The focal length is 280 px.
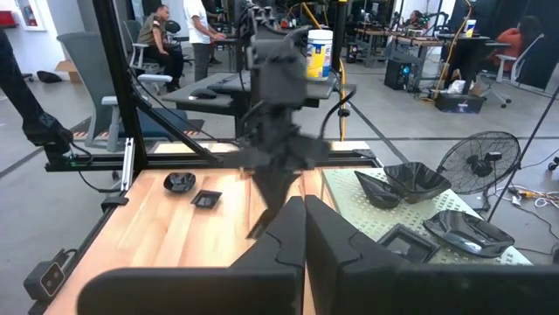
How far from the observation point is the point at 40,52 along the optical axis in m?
3.80

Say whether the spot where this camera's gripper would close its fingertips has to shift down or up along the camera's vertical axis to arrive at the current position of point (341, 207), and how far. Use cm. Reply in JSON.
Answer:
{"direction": "down", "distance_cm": 6.2}

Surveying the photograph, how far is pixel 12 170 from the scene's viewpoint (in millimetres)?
2229

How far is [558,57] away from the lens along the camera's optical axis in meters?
4.04

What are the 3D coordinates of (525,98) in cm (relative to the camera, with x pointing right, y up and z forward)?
(387.1, 94.3, 439.1)

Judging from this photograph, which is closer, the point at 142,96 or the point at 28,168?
the point at 142,96

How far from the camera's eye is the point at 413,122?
339.0 centimetres

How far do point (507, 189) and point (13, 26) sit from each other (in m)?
5.79

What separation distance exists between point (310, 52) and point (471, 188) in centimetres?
156.3

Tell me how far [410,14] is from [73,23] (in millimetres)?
5483

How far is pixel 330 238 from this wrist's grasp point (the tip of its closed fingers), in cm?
3.7

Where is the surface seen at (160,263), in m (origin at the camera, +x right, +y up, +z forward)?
(-0.223, -0.199, 0.536)

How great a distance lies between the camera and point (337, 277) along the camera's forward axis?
65mm

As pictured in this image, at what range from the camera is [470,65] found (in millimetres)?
3885

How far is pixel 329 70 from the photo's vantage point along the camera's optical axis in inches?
52.56

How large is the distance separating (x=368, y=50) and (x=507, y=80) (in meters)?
2.62

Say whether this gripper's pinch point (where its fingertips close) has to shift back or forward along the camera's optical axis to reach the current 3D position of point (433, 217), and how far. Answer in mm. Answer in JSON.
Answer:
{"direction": "forward", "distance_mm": 323}

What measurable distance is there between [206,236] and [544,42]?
5.52m

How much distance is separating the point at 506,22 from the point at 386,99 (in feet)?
6.23

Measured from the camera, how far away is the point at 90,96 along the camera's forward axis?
5.215ft

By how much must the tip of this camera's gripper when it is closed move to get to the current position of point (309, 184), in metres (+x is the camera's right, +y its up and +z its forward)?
(0.078, -0.052, 0.685)

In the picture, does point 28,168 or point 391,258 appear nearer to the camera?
point 391,258

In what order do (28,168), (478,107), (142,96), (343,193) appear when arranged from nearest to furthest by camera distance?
(343,193)
(142,96)
(28,168)
(478,107)

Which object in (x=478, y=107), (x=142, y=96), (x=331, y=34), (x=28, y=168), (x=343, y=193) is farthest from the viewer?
(x=478, y=107)

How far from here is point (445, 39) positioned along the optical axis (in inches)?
158.40

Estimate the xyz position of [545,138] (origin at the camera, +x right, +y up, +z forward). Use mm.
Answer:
(2994, 225, 3144)

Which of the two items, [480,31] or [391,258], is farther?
[480,31]
